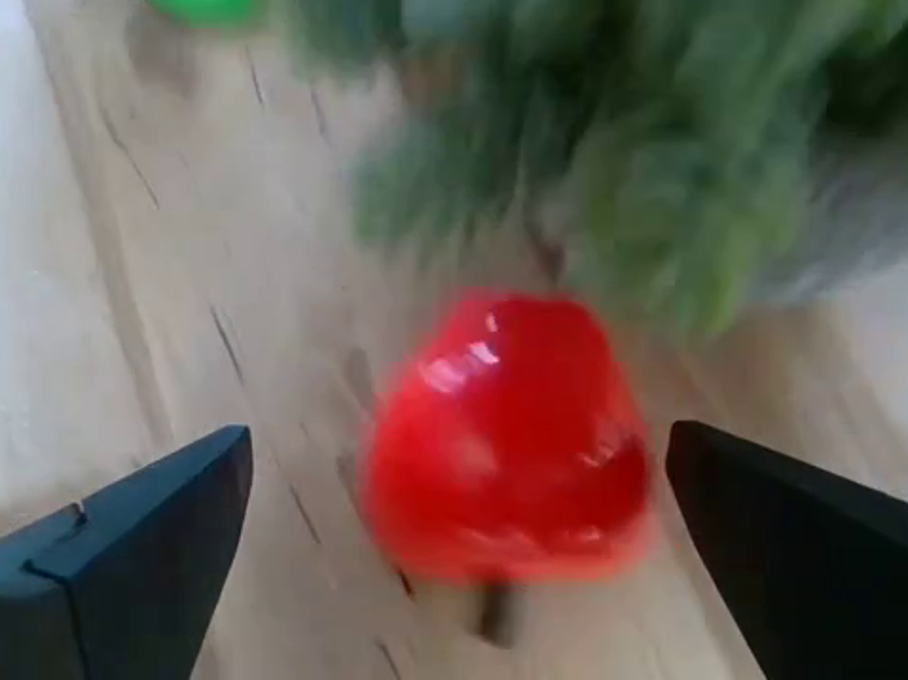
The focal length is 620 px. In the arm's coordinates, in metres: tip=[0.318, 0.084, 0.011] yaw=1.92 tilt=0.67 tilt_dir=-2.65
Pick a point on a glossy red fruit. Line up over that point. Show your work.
Glossy red fruit: at (507, 434)
Going straight down, the gripper lands at: (473, 443)
Error right in the image ≈ 0.006 m
Error up in the image ≈ 0.000 m
Image right, in the arm's axes = (cos(yaw), sin(yaw)) = (cos(1.92), sin(1.92)) = (-0.342, 0.940)
Image up, in the arm's axes = (-sin(yaw), cos(yaw)) = (-0.940, -0.342)
Move = error right * image right + error up * image up = 0.006 * (-0.342, 0.940) + 0.000 * (-0.940, -0.342) = (-0.002, 0.006) m
New position = tip + move = (0.318, 0.084) + (-0.002, 0.006) = (0.316, 0.090) m
Length of the move = sqrt((-0.002)^2 + 0.006^2) = 0.006 m
Lined up to begin with (within 0.02 m)? 0.006 < 0.02, so yes
